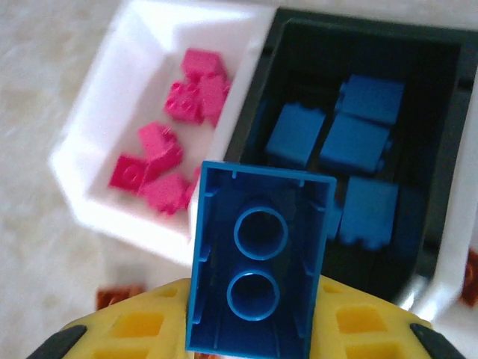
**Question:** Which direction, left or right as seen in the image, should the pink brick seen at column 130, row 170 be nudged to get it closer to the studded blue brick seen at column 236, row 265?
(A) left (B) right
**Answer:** B

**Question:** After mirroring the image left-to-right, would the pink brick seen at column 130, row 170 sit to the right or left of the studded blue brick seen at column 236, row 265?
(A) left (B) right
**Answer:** B

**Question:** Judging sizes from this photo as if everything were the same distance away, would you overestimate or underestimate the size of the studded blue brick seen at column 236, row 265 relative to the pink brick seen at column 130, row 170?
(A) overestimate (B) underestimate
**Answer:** A

